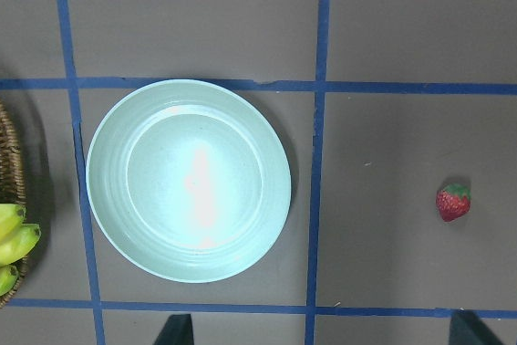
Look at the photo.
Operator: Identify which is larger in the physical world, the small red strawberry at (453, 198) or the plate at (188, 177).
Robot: plate
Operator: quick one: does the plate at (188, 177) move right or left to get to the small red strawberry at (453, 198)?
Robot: right
